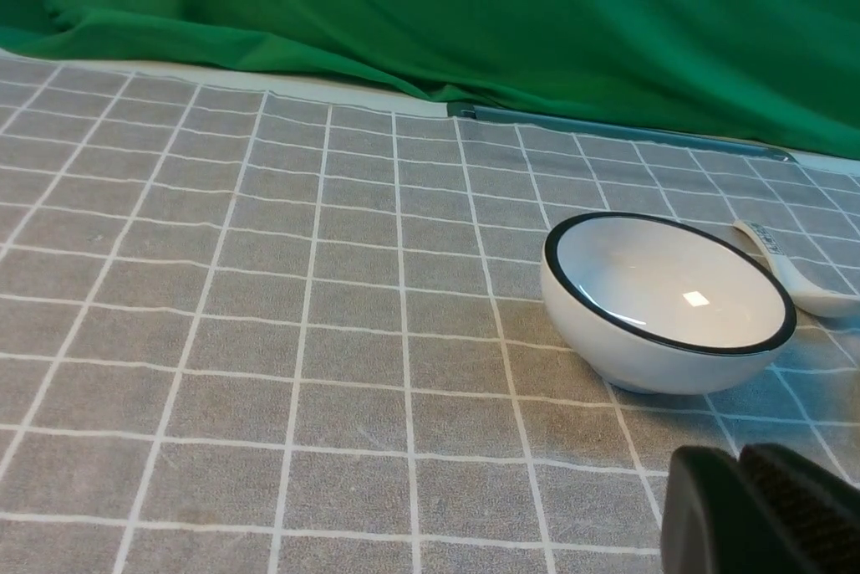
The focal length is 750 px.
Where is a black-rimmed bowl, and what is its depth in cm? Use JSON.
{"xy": [665, 302], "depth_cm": 37.6}
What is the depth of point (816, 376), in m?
0.394
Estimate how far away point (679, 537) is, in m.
0.111
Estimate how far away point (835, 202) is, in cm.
58.8
